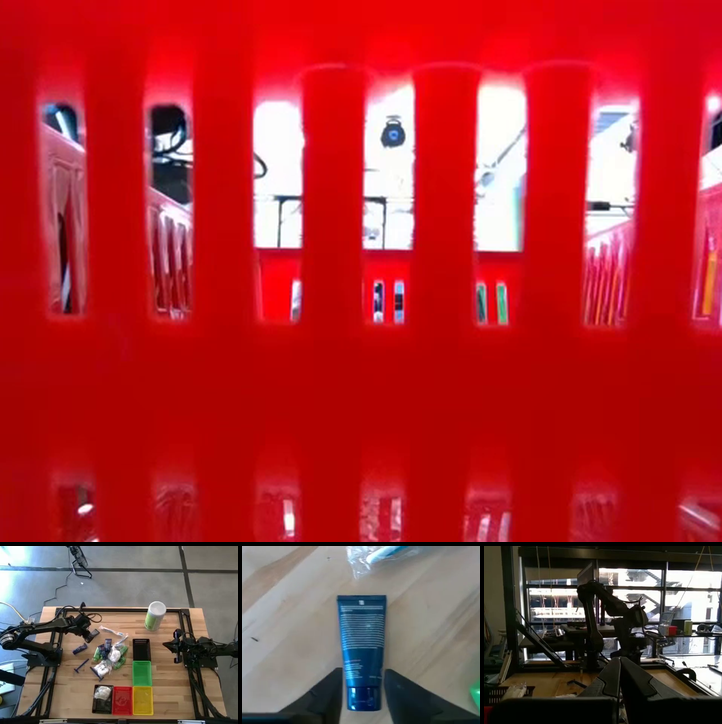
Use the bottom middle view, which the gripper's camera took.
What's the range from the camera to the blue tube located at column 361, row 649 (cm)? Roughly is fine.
The camera is 14 cm from the blue tube located at column 361, row 649.
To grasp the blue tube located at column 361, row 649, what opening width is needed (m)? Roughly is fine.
Around 0.03 m across.
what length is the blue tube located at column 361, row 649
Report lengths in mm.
It's about 91 mm long.
